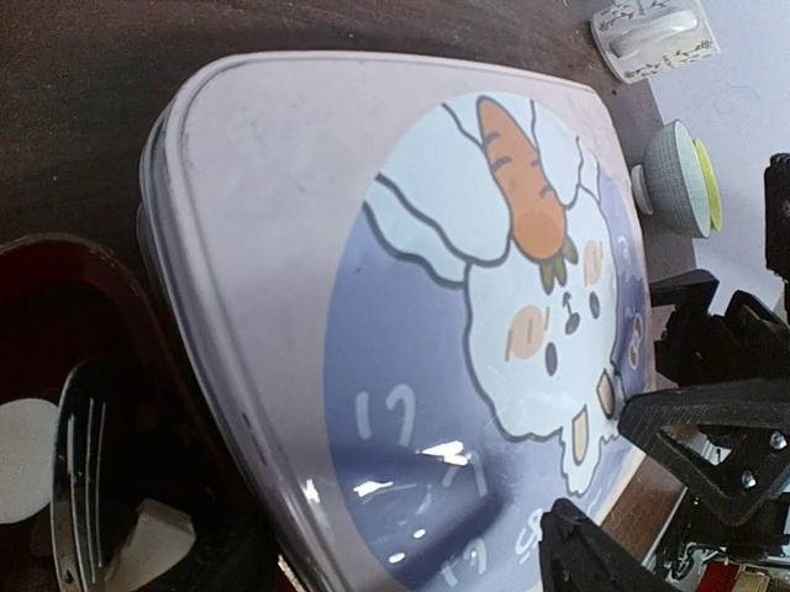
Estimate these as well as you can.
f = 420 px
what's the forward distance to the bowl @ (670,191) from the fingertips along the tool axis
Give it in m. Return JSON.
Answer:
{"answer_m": 0.237}
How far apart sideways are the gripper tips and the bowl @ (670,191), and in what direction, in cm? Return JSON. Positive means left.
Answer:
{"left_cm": -21.3}
